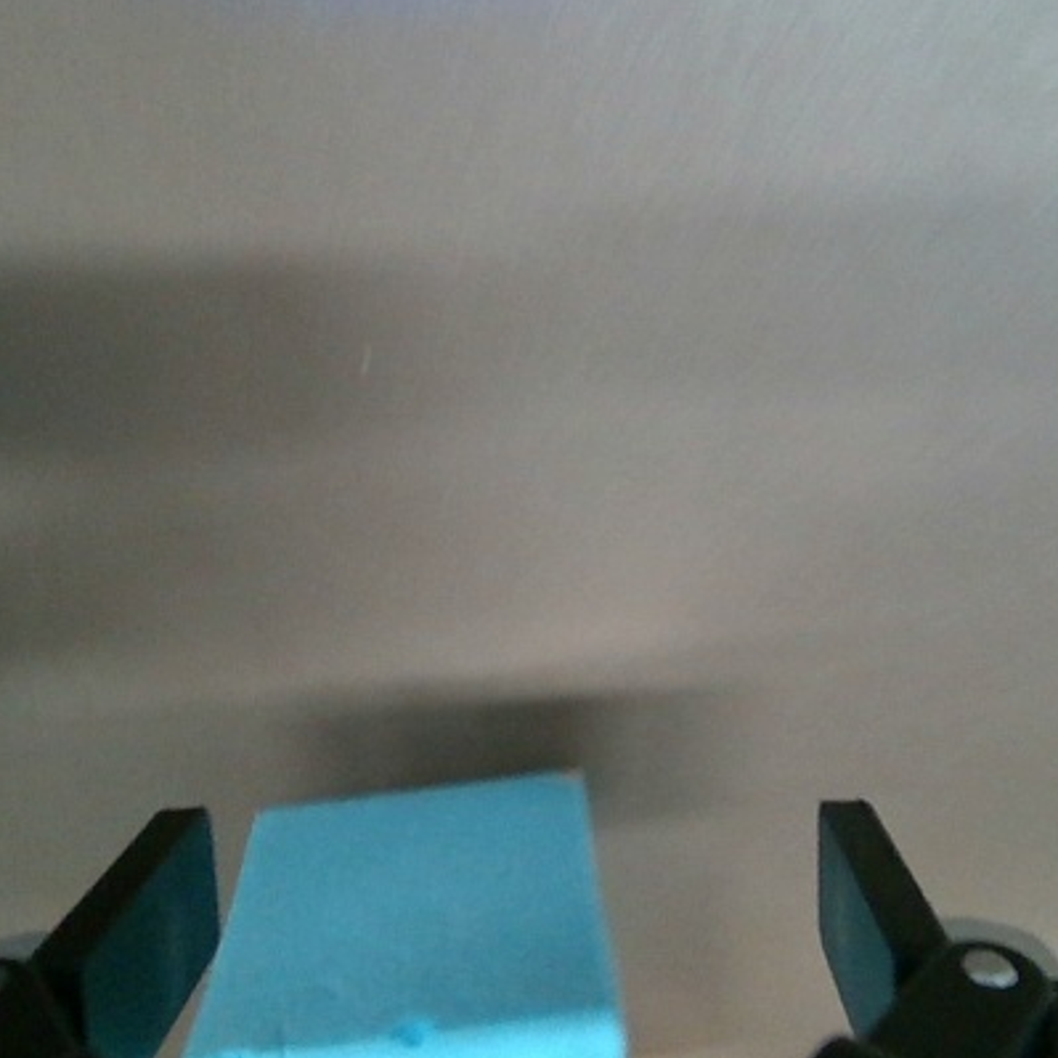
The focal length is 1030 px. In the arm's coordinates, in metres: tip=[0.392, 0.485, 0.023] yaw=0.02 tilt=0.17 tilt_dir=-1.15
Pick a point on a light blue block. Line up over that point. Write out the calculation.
Light blue block: at (414, 932)
Spot straight below the gripper: (522, 817)
Offset right in the image ~ -0.015 m
Offset up in the image ~ -0.005 m
Image right, in the arm's axes = (cos(yaw), sin(yaw)) = (cos(0.02), sin(0.02)) = (1.000, 0.020)
Image up, in the arm's axes = (-sin(yaw), cos(yaw)) = (-0.020, 1.000)
Move = offset right * image right + offset up * image up = -0.015 * (1.000, 0.020) + (-0.005) * (-0.020, 1.000) = (-0.015, -0.005) m
Target = tip + move = (0.392, 0.485) + (-0.015, -0.005) = (0.377, 0.480) m
Length of the move = sqrt((-0.015)**2 + (-0.005)**2) = 0.016 m
Already lined up (within 0.02 m)? 0.016 < 0.02, so yes
